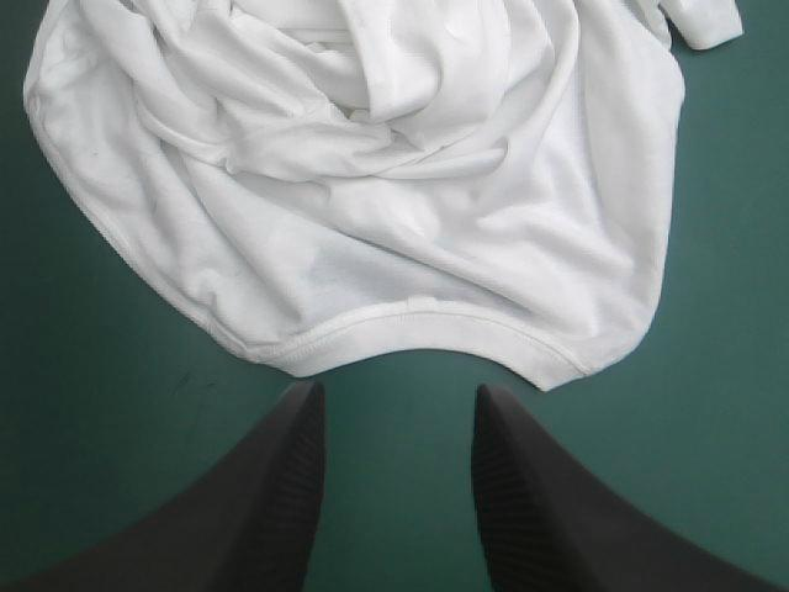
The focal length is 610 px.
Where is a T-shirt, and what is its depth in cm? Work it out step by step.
Pixel: (347, 181)
Opposite edges: (70, 194), (671, 194)
Apparent size = 671 − 70 = 601 px
Physical size ≈ 32.2 cm
Distance = focal length × physical size / apparent size = 610 × 32.2 / 601 = 32.7 cm
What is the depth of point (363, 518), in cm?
31.7
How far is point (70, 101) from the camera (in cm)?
30.9
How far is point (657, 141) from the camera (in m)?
0.350
